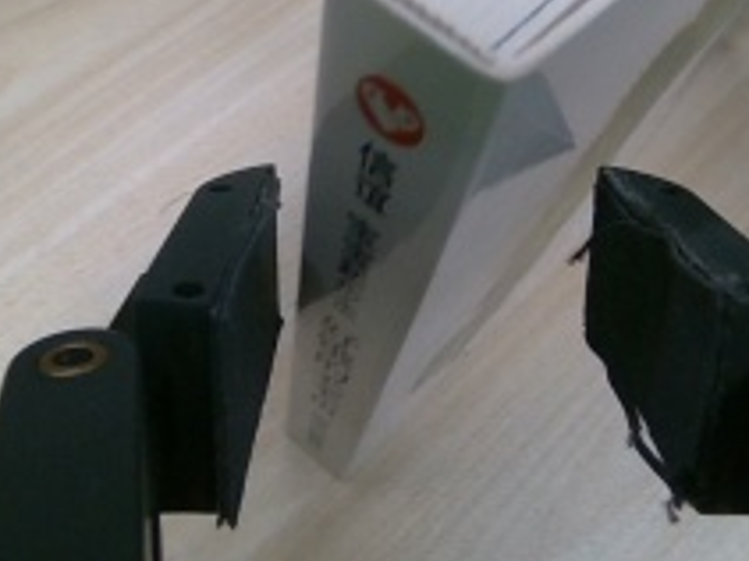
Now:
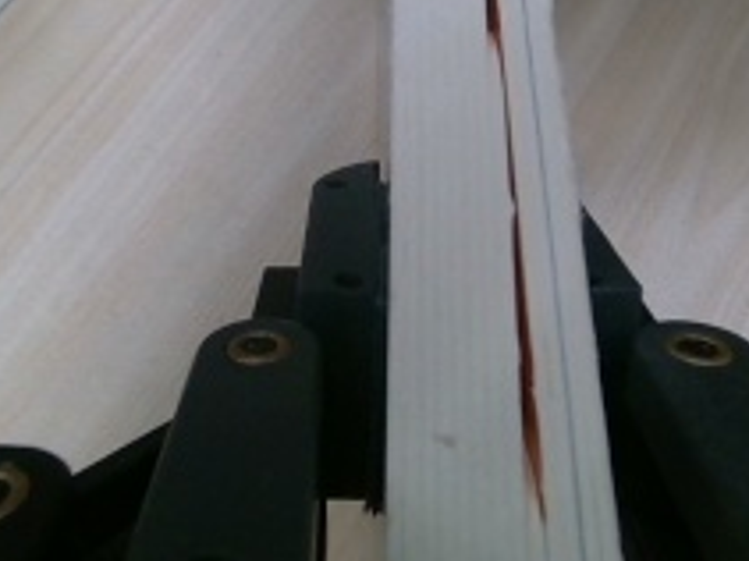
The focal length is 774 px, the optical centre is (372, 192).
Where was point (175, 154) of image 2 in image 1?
hidden
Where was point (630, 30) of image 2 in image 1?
out of view
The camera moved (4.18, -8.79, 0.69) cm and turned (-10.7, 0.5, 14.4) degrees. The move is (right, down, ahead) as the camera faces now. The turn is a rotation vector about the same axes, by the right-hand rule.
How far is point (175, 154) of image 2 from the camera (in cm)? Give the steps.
In image 1: hidden, so can't triangulate
Depth: about 20.9 cm
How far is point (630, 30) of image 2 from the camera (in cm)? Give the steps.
In image 1: out of view, so can't triangulate
Depth: about 22.7 cm
